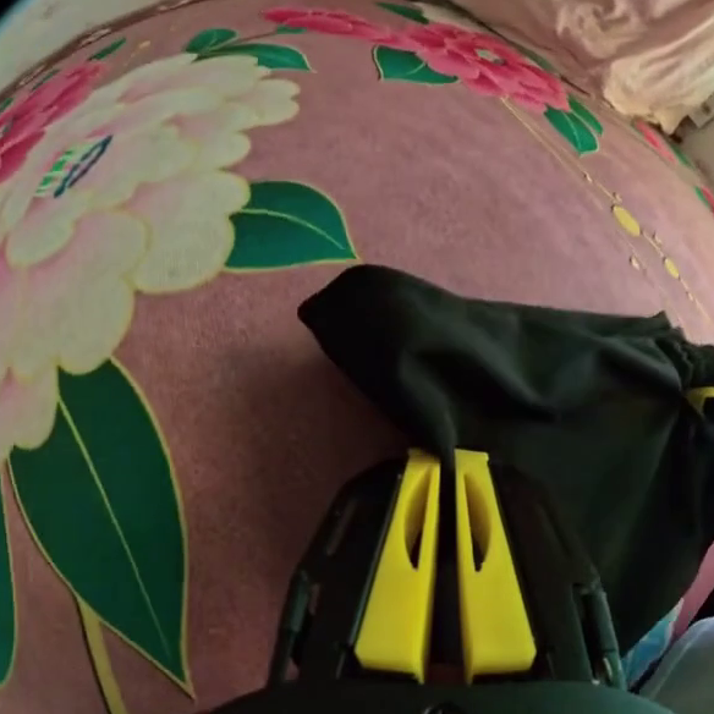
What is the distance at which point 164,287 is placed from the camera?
0.259m

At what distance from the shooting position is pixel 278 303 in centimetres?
26.0

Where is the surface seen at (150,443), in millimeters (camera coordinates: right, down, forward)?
(-138, 46, 207)

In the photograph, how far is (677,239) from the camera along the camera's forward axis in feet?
1.478

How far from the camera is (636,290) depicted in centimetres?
34.9

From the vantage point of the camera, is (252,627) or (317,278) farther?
(317,278)

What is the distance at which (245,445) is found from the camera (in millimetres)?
212

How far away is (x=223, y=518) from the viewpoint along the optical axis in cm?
19.2

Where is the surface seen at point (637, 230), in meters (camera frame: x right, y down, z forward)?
(0.411, -0.234, 0.416)

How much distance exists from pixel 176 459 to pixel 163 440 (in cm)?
1.6

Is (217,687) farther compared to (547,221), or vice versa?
(547,221)

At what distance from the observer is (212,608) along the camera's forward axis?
16.6cm

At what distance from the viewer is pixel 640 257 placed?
38.5 cm

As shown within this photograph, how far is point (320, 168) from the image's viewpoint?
33.8 centimetres

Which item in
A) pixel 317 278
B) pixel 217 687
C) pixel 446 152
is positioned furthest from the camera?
pixel 446 152

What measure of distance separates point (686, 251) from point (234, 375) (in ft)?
2.415

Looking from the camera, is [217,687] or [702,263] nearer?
[217,687]

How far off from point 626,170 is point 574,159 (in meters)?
0.178

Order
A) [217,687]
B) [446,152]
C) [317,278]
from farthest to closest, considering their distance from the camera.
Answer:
[446,152] → [317,278] → [217,687]

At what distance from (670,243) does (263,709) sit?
0.732 m

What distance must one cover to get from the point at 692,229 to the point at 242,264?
2.733 ft

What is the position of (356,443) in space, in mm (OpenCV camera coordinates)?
(-1, 55, 221)

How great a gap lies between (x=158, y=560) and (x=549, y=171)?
60.5 centimetres
